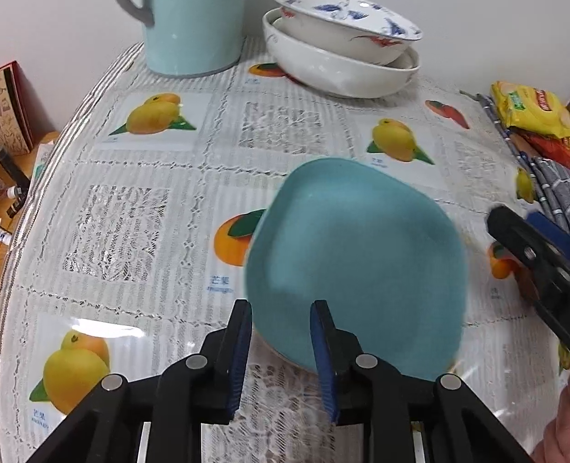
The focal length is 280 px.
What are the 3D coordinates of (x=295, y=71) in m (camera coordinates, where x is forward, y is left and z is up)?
(0.262, -0.011, 0.168)

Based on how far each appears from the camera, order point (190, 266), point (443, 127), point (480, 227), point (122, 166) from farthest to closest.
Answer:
1. point (443, 127)
2. point (480, 227)
3. point (122, 166)
4. point (190, 266)

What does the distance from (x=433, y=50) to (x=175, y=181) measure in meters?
0.475

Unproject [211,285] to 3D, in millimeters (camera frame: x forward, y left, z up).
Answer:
(175, 47, -35)

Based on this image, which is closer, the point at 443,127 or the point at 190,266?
the point at 190,266

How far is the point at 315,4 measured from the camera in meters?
0.295

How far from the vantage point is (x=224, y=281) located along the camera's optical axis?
0.178 meters

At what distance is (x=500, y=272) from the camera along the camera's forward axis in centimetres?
21.8

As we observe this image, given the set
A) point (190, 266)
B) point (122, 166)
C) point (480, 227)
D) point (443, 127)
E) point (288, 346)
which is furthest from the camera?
point (443, 127)

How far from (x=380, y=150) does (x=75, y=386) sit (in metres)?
0.318

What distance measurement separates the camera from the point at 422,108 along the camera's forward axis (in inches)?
12.92

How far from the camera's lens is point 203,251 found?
185 mm

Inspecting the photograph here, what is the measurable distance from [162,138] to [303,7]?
0.264 meters

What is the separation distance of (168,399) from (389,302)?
14.8 centimetres

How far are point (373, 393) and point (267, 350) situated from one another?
0.110 m

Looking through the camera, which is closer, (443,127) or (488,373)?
(488,373)

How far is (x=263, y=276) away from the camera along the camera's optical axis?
163 mm

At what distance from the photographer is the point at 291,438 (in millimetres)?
136

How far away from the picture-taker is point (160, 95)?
258 mm

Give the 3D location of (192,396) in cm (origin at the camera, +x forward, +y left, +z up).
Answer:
(6.3, 2.4, -4.4)

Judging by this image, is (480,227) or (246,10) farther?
(246,10)

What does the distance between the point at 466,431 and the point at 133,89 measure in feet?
1.229

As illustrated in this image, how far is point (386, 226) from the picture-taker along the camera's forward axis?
18.8 centimetres
